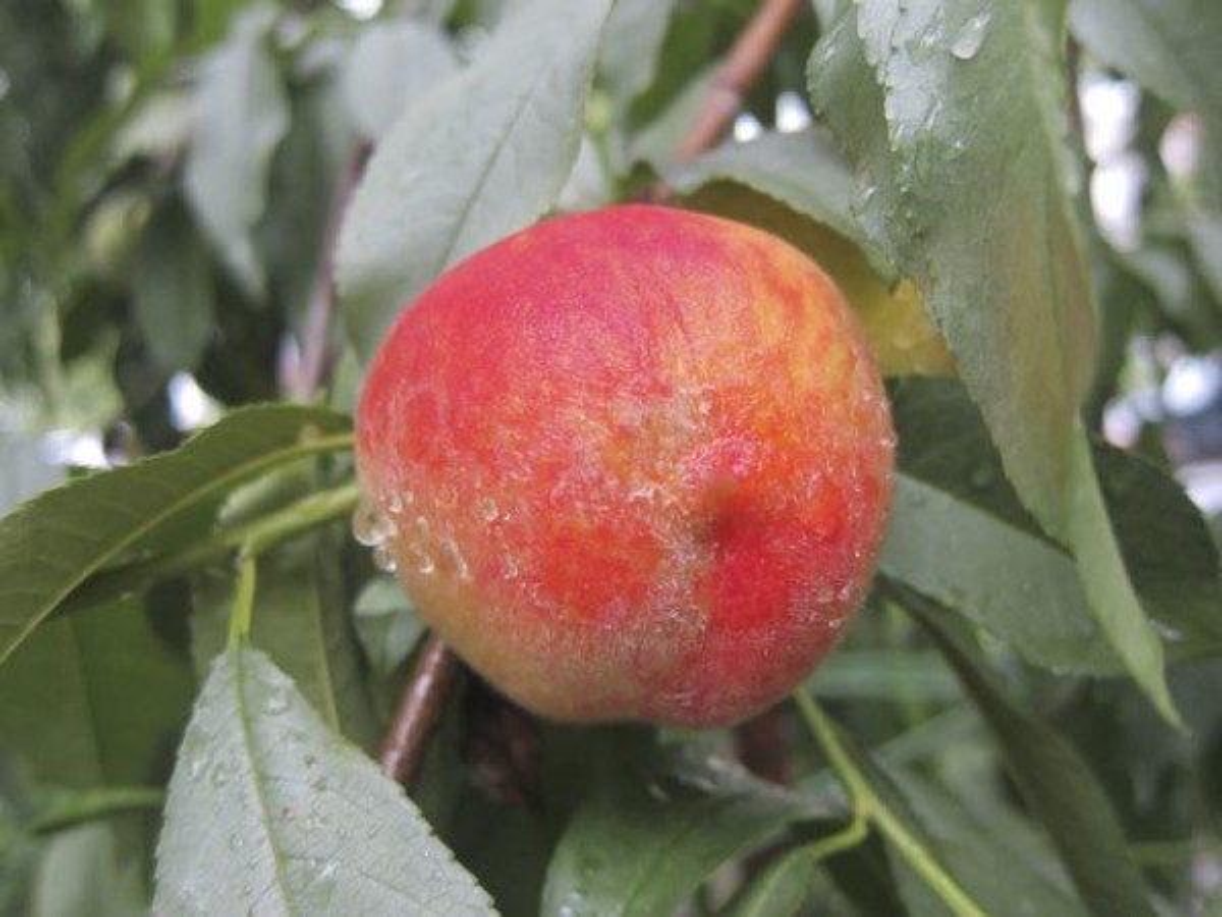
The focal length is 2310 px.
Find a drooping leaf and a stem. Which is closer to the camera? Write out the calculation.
Drooping leaf: pixel (237, 143), depth ≈ 47.7 cm
Stem: pixel (216, 547), depth ≈ 33.6 cm
Depths: 33.6 < 47.7
Closer to the camera: stem
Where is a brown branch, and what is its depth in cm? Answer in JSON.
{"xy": [324, 296], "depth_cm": 47.3}
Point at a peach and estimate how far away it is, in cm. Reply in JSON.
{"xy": [630, 463], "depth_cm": 28.3}
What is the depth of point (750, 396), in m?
0.286
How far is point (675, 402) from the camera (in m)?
0.283
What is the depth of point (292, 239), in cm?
50.0
